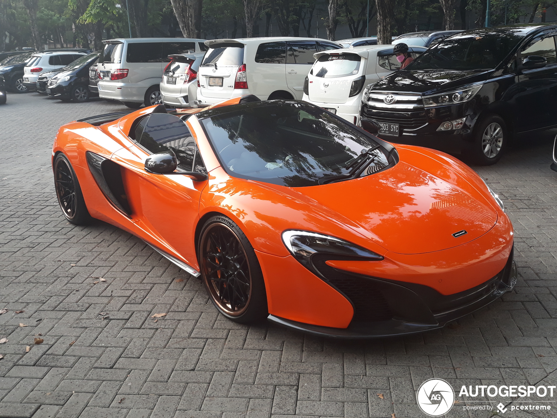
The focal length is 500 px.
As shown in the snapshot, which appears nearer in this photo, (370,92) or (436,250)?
(436,250)

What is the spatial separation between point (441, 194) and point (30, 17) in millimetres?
40706

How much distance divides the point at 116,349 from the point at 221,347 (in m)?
0.68

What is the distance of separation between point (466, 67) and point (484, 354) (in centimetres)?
552

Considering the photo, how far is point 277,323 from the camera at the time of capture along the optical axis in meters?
3.06

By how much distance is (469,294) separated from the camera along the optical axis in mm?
2943

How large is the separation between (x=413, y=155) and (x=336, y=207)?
54.8 inches

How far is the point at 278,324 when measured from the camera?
3049 millimetres

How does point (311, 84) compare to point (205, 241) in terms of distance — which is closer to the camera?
point (205, 241)

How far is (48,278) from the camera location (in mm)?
4320

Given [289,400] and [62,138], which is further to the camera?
[62,138]

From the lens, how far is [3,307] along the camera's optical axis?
12.7ft

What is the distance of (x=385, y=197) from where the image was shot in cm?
326

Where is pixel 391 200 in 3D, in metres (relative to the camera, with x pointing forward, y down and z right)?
(3.23, -0.05, 0.72)

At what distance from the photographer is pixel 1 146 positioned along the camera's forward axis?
414 inches

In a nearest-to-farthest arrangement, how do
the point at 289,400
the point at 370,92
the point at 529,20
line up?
the point at 289,400 → the point at 370,92 → the point at 529,20

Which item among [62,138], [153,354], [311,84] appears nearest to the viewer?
[153,354]

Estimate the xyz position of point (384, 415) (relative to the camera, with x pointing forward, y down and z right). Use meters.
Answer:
(2.54, 1.04, 0.53)

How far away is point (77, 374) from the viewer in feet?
9.91

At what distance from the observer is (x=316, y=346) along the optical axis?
3.15 metres

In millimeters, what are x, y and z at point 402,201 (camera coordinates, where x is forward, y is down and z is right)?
(3227, -46, 790)

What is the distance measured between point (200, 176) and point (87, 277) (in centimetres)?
154

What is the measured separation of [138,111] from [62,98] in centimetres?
1525
